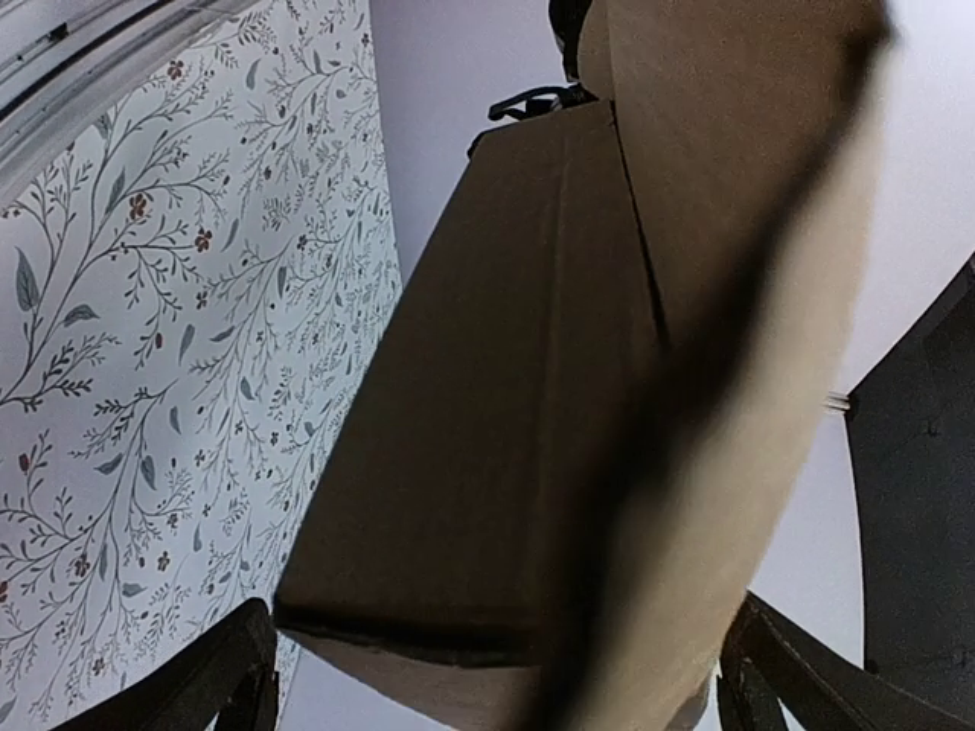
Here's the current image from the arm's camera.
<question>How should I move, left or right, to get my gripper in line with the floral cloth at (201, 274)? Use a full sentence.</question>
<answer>Compared with the jaws, the floral cloth is off to the left.</answer>
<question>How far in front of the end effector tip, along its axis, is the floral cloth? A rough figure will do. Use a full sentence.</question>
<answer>Counting only the direction the gripper points, the floral cloth is ahead of the jaw tips by 28 cm.</answer>
